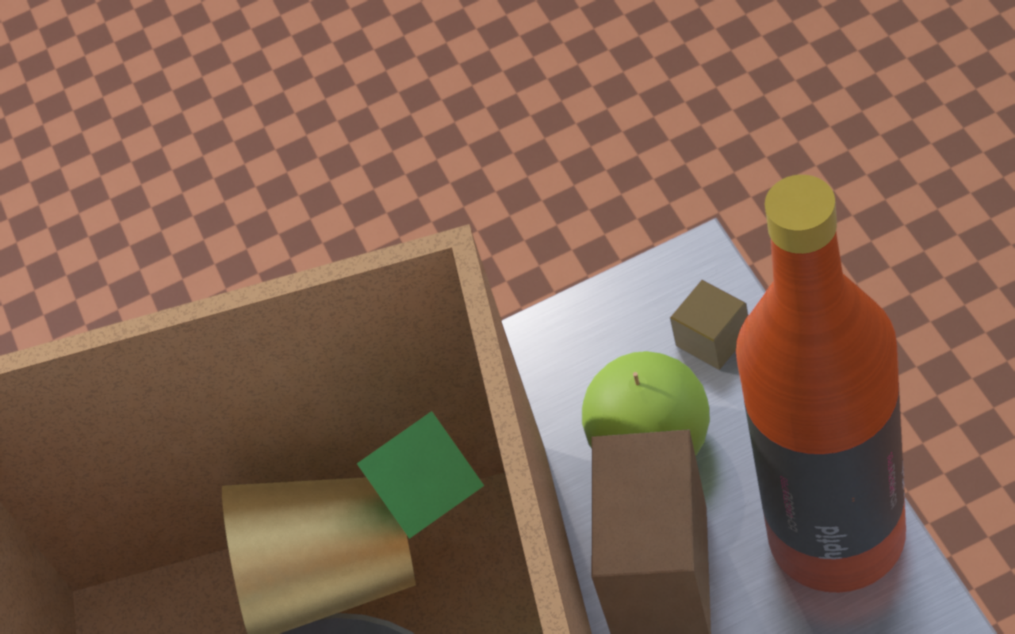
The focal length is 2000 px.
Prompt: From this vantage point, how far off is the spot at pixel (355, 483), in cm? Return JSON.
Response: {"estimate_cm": 105.7}

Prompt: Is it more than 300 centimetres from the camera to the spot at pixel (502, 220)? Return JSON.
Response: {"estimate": false}

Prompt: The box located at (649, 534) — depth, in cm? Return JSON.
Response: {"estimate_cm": 102.4}

